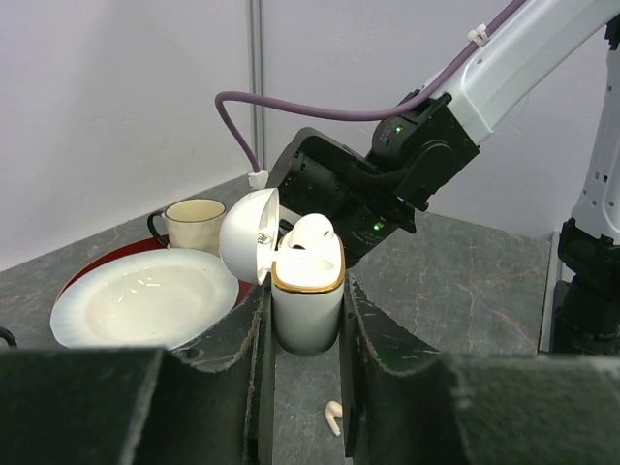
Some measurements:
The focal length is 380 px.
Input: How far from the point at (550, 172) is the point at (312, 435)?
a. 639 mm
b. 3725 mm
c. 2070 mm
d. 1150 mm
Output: a
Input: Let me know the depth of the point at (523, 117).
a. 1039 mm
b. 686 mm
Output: b
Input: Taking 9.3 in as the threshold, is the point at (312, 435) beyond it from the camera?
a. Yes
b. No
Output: a
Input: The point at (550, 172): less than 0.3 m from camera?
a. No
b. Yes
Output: a
